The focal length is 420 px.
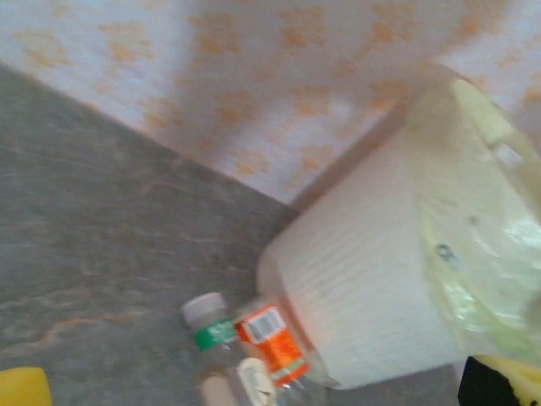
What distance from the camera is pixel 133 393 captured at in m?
0.34

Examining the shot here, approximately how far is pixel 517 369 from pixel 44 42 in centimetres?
50.7

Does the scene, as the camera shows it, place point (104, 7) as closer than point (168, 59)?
Yes

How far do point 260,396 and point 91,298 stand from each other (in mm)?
175

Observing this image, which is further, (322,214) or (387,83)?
(387,83)

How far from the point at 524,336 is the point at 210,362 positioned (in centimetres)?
27.6

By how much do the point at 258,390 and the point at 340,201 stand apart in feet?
0.67

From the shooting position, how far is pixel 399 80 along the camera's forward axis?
0.51 m

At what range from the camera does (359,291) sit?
39.5cm

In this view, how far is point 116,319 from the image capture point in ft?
1.22

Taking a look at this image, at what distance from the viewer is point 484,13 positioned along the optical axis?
46.0 centimetres

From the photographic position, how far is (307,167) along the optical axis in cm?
61.0

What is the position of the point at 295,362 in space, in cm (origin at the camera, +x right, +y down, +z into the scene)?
(2.5, 15.9, 40.9)

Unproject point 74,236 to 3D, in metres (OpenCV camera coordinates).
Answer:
(-0.189, 0.032, 0.391)

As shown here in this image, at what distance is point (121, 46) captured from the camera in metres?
0.45

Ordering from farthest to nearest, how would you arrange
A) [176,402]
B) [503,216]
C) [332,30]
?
[332,30] > [176,402] > [503,216]

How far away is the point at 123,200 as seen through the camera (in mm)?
453

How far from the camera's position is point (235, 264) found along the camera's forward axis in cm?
51.5

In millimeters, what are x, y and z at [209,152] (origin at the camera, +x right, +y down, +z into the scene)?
(-84, -68, 575)

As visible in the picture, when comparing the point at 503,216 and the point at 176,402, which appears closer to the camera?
the point at 503,216

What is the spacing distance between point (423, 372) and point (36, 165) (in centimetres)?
61.4

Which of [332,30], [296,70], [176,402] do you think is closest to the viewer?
[176,402]

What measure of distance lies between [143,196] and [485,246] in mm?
347
